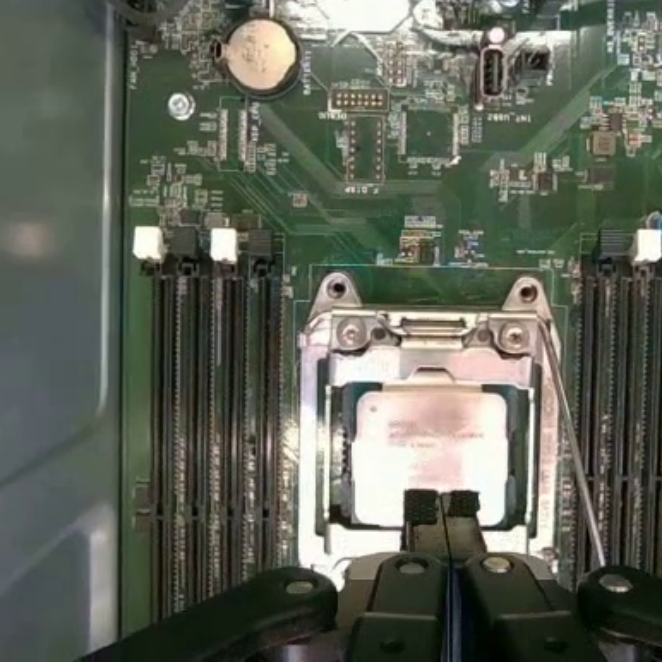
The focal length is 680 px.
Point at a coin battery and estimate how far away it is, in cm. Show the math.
Pixel: (261, 59)
Endpoints: (235, 24), (290, 87)
Size in the image = sqrt((290 - 235)**2 + (87 - 24)**2) = 84 px
Actual size ~ 2.3 cm
Depth = focal length * actual size / size in the image = 680 * 2.3 / 84 = 18.6 cm
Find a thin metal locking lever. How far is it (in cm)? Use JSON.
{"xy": [571, 448], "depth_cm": 19.9}
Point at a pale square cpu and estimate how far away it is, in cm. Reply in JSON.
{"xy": [434, 441], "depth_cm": 19.2}
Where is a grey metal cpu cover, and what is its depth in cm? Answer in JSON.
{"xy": [316, 421], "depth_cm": 19.8}
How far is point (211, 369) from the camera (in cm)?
19.7
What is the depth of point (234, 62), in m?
0.19
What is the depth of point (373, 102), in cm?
19.8
